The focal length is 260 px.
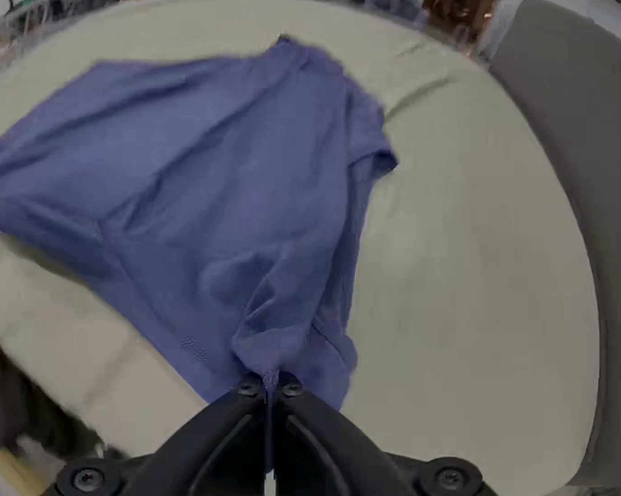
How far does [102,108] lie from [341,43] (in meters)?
0.50

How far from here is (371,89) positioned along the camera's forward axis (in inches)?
13.80

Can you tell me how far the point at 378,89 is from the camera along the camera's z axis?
0.36 meters

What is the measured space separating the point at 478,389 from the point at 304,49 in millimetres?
447

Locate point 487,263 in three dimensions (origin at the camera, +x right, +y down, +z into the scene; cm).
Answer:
(19.0, 1.3, 23.6)

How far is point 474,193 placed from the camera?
285 millimetres

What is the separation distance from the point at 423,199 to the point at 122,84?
1.154ft

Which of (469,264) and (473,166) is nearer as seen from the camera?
(469,264)

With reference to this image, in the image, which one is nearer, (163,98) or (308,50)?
(163,98)

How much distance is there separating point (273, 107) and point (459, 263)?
0.751 feet

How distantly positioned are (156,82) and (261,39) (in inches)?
12.26

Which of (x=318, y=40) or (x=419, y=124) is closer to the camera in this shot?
(x=419, y=124)

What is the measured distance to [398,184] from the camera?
25.3 cm

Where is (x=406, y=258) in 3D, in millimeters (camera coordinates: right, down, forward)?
(83, 9, 215)

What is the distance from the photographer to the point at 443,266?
0.718 feet

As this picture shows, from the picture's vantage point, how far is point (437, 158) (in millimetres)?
297

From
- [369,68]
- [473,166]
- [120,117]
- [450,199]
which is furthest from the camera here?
[369,68]

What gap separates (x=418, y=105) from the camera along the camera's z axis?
363mm

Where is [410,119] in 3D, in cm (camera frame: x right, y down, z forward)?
(14.8, -18.3, 32.9)

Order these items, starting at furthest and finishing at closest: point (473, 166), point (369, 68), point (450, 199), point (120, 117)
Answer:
1. point (369, 68)
2. point (473, 166)
3. point (450, 199)
4. point (120, 117)

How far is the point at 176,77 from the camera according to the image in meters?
0.21

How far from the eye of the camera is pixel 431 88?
0.43 m
